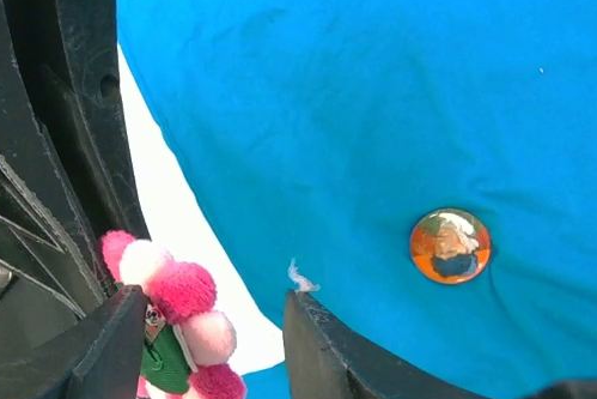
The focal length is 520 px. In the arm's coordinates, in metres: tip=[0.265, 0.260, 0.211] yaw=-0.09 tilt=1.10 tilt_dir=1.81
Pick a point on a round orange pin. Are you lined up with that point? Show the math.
Round orange pin: pixel (450, 241)
Spot straight below the gripper: (213, 297)
Gap right in the image ≈ 0.034 m
Gap up in the image ≈ 0.034 m
Image right, in the arm's axes = (cos(yaw), sin(yaw)) = (cos(-0.09), sin(-0.09)) = (0.996, -0.090)
Image up, in the arm's axes = (-sin(yaw), cos(yaw)) = (0.090, 0.996)
Move = gap right * image right + gap up * image up = 0.034 * (0.996, -0.090) + 0.034 * (0.090, 0.996) = (0.037, 0.031) m
Goal = tip + move = (0.265, 0.260) + (0.037, 0.031) = (0.302, 0.291) m
Distance to move = sqrt(0.037^2 + 0.031^2) = 0.048 m
Lined up (within 0.02 m)? 0.048 >= 0.02, so no
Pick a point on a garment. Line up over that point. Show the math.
Garment: pixel (384, 84)
Spot straight below the gripper: (213, 297)
Gap right in the image ≈ 0.001 m
Gap up in the image ≈ 0.139 m
Image right, in the arm's axes = (cos(yaw), sin(yaw)) = (cos(-0.09), sin(-0.09)) = (0.996, -0.090)
Image up, in the arm's axes = (-sin(yaw), cos(yaw)) = (0.090, 0.996)
Move = gap right * image right + gap up * image up = 0.001 * (0.996, -0.090) + 0.139 * (0.090, 0.996) = (0.014, 0.138) m
Goal = tip + move = (0.265, 0.260) + (0.014, 0.138) = (0.279, 0.398) m
Distance to move = sqrt(0.014^2 + 0.138^2) = 0.139 m
Lined up to begin with (within 0.02 m)? 0.139 >= 0.02, so no
